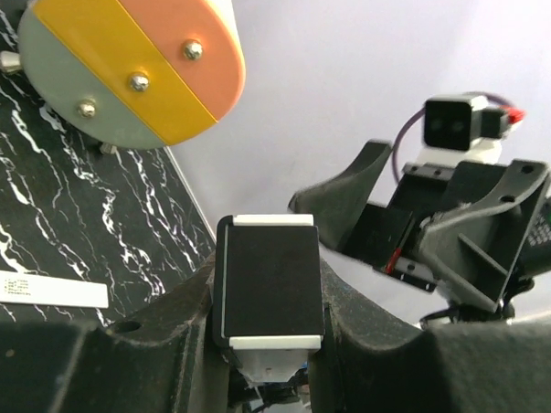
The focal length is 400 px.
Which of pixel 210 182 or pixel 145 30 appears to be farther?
pixel 210 182

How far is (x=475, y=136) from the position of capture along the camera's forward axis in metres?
0.303

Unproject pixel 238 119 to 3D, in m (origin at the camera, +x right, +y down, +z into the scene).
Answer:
(-0.073, -0.170, 0.772)

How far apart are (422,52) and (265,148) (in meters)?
0.328

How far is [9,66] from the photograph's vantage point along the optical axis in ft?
1.429

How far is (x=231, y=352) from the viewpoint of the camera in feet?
0.275

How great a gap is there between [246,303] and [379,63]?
694 mm

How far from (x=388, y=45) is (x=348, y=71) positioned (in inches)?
3.13

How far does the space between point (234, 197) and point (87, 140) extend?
34.4 cm

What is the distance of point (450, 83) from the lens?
682 mm

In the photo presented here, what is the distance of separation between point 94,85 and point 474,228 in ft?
1.384

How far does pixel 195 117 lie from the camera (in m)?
0.510

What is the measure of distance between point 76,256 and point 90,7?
265 millimetres

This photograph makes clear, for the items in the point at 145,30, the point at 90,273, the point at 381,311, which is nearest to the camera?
the point at 381,311

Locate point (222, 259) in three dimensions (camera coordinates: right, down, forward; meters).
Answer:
(-0.012, 0.011, 0.086)

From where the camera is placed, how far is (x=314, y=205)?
0.266 meters

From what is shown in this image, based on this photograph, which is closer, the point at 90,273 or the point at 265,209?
the point at 90,273

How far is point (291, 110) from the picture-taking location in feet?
2.451

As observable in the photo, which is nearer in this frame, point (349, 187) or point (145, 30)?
point (349, 187)

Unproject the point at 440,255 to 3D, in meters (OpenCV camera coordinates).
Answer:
(0.085, 0.025, 0.202)

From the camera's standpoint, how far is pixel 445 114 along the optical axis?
0.309 meters

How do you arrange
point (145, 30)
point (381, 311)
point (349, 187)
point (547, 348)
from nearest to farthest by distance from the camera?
point (547, 348), point (381, 311), point (349, 187), point (145, 30)

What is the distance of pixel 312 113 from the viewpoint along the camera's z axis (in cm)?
74.2
